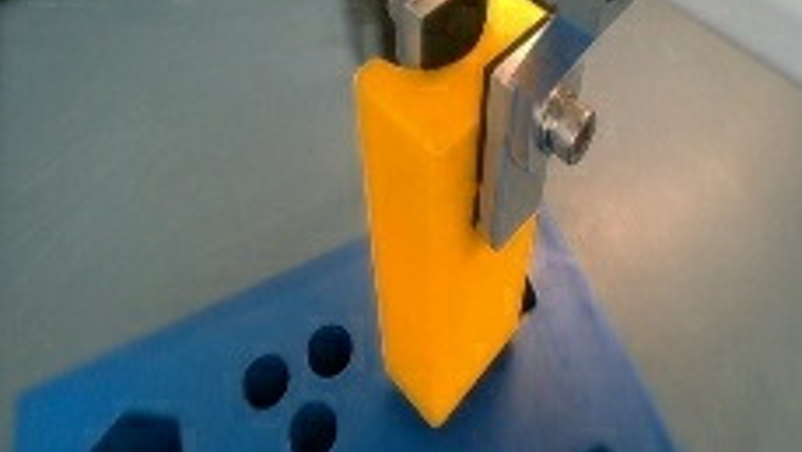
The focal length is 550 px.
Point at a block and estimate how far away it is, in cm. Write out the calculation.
Pixel: (450, 303)
Opposite edges: (437, 425), (449, 68)
Size in the image = sqrt((449 - 437)^2 + (425 - 68)^2) = 357 px
True size ≈ 10.0 cm
Distance = focal length * true size / size in the image = 550 * 10.0 / 357 = 15.4 cm
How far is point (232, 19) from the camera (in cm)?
40.4
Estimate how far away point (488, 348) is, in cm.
19.8
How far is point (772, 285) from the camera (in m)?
0.29
